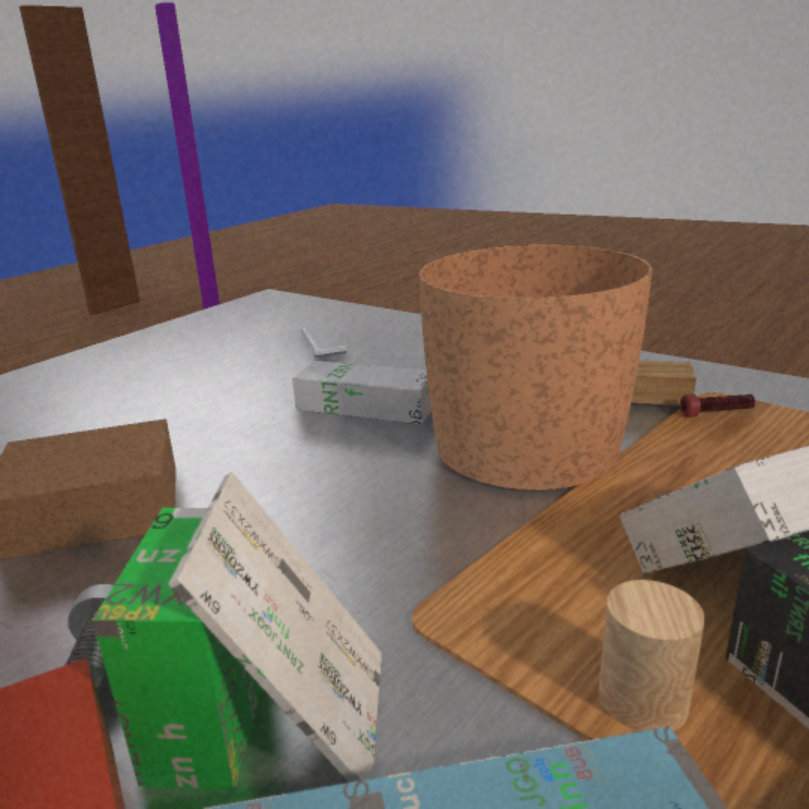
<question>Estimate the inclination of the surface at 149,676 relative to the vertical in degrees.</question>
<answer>0°.</answer>
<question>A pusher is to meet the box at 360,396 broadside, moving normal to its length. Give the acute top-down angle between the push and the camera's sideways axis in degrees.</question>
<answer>70°.</answer>
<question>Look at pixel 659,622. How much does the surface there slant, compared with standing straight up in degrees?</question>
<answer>90°.</answer>
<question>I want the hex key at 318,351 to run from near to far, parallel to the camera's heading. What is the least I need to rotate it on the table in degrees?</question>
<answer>17°.</answer>
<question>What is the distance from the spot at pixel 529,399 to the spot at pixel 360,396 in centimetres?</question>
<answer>16 cm.</answer>
